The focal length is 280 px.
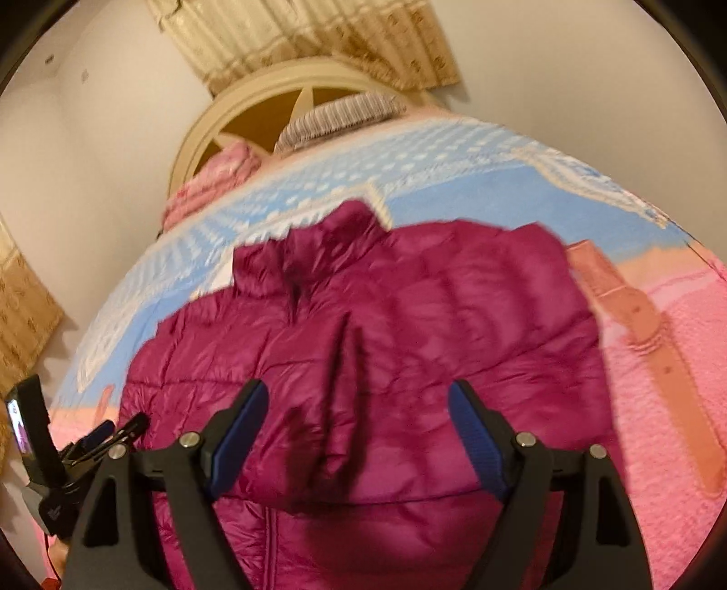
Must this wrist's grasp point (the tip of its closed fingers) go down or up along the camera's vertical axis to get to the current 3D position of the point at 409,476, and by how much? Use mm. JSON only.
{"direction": "down", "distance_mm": 50}

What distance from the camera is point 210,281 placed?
1.353ft

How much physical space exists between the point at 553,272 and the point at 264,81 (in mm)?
1697

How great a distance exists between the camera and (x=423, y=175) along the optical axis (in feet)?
1.413

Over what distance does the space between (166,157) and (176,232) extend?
97.6 cm

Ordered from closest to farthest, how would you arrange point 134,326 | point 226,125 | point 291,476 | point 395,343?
point 291,476 < point 395,343 < point 134,326 < point 226,125

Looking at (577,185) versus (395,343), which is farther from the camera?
(577,185)

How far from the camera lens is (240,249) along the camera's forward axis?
318 millimetres

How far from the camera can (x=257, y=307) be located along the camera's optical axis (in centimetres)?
28.6

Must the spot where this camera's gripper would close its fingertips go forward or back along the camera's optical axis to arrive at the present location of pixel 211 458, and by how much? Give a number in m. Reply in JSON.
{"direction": "back", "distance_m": 0.065}

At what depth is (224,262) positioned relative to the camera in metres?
0.450

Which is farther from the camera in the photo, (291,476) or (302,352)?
(302,352)

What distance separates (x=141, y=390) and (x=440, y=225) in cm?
37.4

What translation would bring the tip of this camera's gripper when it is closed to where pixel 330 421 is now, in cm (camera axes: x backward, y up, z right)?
(-0.5, -2.2, -1.4)

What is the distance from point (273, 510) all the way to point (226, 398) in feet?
0.273

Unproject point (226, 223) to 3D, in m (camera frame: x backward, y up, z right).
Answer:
(-0.643, 0.222, -0.337)

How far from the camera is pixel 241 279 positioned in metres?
0.314

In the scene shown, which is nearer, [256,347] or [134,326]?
[256,347]

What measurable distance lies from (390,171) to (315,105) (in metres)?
1.173

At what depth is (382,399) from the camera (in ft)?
0.535

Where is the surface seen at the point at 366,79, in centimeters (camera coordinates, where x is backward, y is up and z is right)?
(-113.0, 125.4, 5.9)

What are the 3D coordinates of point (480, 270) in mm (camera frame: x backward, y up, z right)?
(-180, 27, 87)

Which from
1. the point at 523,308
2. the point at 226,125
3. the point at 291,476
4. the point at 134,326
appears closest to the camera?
the point at 291,476

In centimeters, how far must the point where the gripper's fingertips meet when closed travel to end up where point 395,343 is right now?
6.1

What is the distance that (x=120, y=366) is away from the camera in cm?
36.0

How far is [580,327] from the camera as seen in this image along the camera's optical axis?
0.413 ft

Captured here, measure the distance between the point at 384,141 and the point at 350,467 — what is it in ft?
2.766
